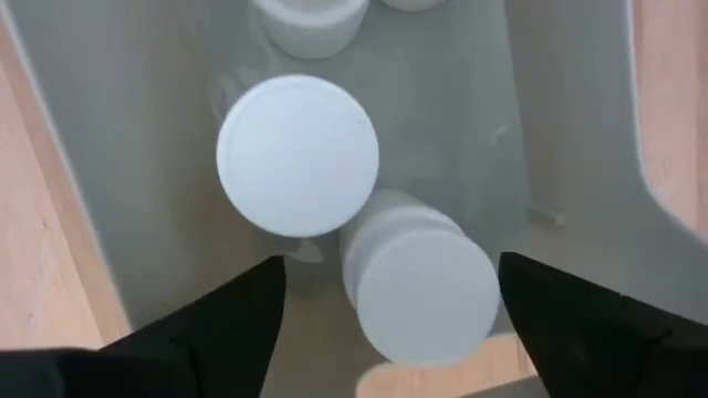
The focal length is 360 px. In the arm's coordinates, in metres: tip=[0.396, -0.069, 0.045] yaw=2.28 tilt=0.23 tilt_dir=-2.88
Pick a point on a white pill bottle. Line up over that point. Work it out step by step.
White pill bottle: at (418, 290)
Going straight down, the gripper lands at: (389, 264)
Gap right in the image ≈ 0.002 m
Gap up in the image ≈ 0.002 m
Image right, in the arm's axes = (cos(yaw), sin(yaw)) = (cos(2.28), sin(2.28)) = (-0.651, 0.759)
Image up, in the arm's axes = (-sin(yaw), cos(yaw)) = (-0.759, -0.651)
Move = gap right × image right + gap up × image up = 0.002 × (-0.651, 0.759) + 0.002 × (-0.759, -0.651) = (-0.003, 0.000) m
Target = tip + move = (0.396, -0.069) + (-0.003, 0.000) = (0.393, -0.069) m
Length of the move = √((-0.003)² + 0.000²) = 0.003 m
Lined up before the move (within 0.02 m)? 0.003 < 0.02, so yes
